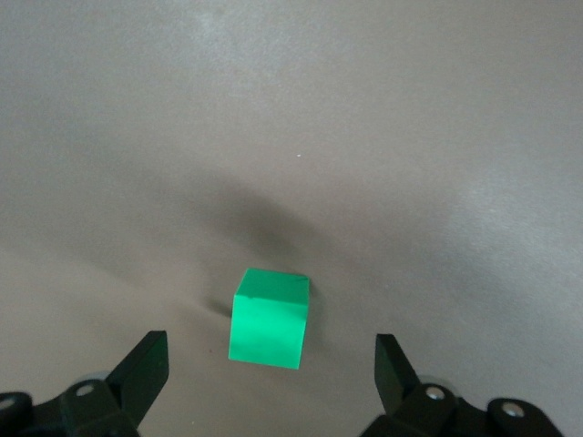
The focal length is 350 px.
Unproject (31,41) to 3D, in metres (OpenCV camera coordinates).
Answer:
(-0.124, -0.085, 0.165)

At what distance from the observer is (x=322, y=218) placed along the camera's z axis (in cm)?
17.6

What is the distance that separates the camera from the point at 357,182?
6.78 inches

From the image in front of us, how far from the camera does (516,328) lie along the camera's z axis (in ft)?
0.598

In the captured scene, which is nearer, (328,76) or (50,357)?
(328,76)

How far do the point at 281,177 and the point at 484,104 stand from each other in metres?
0.099

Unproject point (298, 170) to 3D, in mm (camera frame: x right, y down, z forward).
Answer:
(2, -25, 172)

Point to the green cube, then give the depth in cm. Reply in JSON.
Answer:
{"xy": [269, 319], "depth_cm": 15.0}

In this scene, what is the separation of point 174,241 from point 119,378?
8.0cm

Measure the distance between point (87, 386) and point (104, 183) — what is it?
106 millimetres

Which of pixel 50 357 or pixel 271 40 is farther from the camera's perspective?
pixel 50 357

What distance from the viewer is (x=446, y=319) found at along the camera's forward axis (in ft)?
0.603

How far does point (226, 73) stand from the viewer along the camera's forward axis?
162 millimetres

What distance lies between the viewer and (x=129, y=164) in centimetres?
17.6

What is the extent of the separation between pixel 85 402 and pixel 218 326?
95mm

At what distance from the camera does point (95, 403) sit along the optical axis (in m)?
0.097

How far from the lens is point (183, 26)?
159 mm
